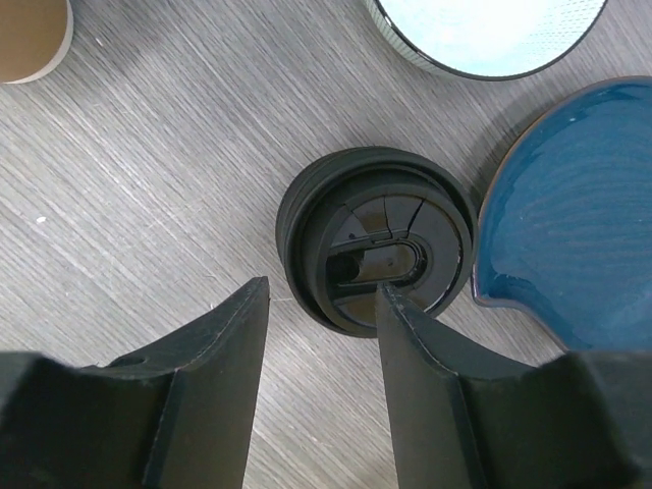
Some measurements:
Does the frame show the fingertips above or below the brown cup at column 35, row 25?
Below.
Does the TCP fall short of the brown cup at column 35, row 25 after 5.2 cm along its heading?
Yes.
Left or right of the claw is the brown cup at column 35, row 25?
Left.
